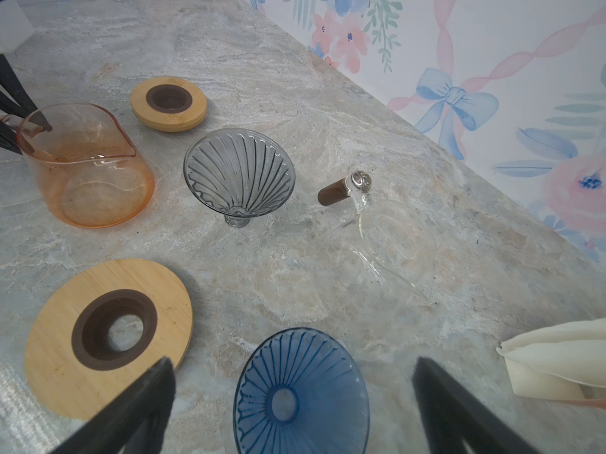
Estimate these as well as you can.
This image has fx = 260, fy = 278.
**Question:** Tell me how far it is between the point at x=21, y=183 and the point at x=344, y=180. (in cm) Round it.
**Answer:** 36 centimeters

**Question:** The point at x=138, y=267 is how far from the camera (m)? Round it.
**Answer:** 0.24 meters

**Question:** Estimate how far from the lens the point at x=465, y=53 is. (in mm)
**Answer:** 443 millimeters

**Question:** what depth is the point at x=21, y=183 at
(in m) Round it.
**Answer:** 0.27 meters

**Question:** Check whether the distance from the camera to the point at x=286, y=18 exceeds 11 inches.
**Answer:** yes

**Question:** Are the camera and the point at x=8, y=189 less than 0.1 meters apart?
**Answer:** no

